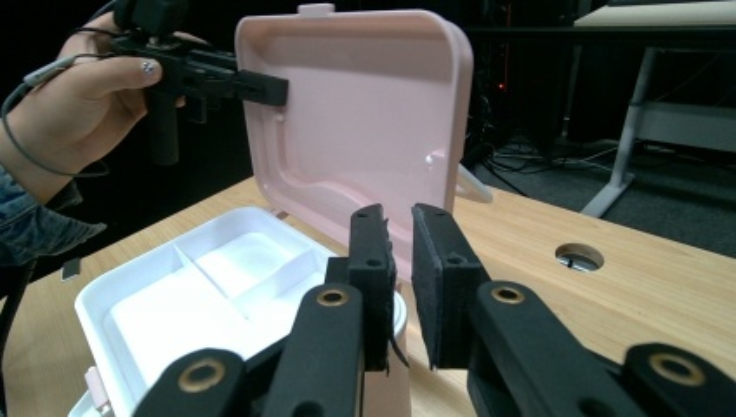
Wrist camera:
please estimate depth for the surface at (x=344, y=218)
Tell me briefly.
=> The surface at (x=344, y=218) has a depth from the camera of 28.8 cm.
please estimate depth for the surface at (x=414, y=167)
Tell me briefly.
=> The surface at (x=414, y=167) has a depth from the camera of 23.3 cm.
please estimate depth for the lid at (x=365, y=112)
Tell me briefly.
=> The lid at (x=365, y=112) has a depth from the camera of 25.5 cm.
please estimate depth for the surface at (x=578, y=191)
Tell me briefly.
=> The surface at (x=578, y=191) has a depth from the camera of 166.2 cm.
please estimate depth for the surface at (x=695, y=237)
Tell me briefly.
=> The surface at (x=695, y=237) has a depth from the camera of 133.1 cm.
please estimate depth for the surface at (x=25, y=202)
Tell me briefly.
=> The surface at (x=25, y=202) has a depth from the camera of 29.1 cm.
